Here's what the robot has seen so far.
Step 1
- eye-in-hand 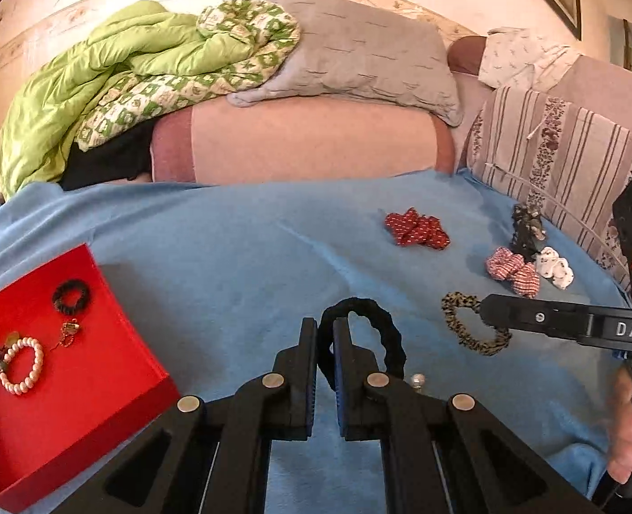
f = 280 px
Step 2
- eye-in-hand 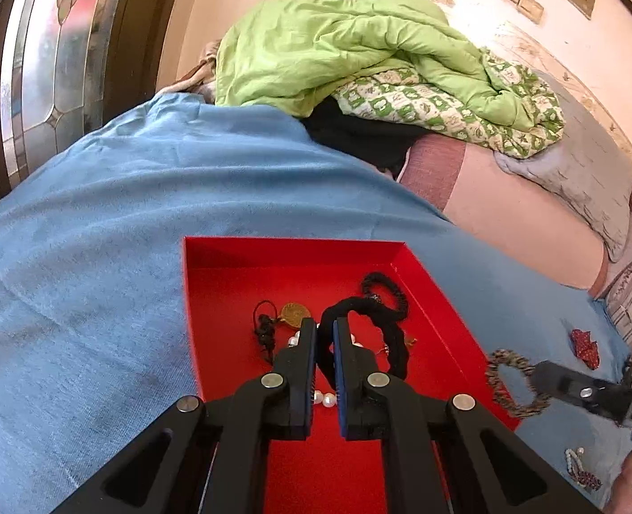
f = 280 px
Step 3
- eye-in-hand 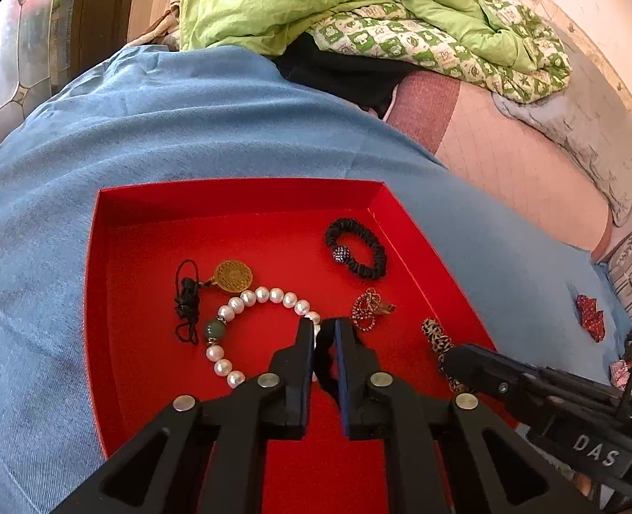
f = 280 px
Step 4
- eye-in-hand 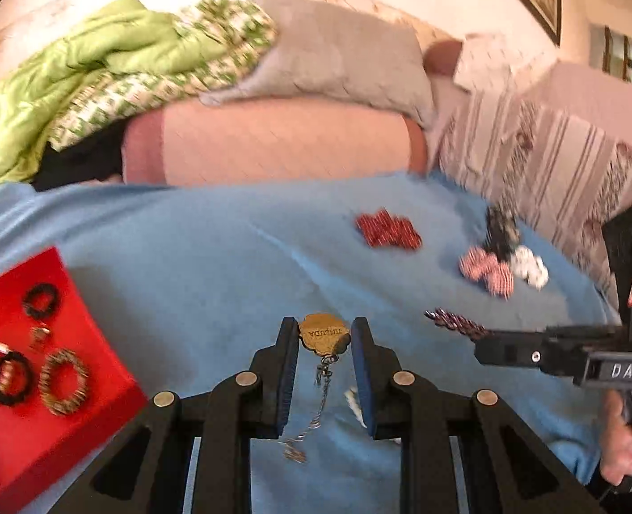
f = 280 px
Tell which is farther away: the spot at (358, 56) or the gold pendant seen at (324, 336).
spot at (358, 56)

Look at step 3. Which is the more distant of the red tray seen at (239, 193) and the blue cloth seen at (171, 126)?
blue cloth

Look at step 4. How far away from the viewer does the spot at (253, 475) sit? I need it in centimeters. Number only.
13.0

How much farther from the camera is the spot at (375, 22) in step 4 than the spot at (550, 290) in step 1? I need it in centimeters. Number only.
28.3

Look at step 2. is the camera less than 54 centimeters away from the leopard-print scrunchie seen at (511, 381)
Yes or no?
yes

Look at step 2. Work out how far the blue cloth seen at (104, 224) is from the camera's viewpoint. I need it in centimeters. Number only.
19.4

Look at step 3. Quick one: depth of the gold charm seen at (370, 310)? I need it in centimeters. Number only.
18.3

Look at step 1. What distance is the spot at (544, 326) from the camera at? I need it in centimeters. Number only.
10.6

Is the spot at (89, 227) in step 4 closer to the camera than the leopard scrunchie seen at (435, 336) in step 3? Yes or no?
no

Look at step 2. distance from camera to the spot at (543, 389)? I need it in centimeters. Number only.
10.1

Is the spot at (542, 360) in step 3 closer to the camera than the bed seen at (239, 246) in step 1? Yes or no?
yes

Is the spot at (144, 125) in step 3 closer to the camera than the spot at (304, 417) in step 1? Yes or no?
no

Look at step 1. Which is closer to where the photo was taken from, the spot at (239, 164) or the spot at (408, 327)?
spot at (408, 327)

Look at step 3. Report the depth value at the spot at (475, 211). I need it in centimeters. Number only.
37.3

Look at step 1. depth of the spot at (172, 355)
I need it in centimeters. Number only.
20.5

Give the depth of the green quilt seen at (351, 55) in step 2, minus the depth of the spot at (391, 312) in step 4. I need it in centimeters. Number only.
15.8

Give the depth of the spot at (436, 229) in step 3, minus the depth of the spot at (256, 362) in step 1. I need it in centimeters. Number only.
8.0

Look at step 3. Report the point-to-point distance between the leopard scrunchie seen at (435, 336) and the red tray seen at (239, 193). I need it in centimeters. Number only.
17.9

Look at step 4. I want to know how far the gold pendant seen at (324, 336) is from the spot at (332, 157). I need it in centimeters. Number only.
57.2

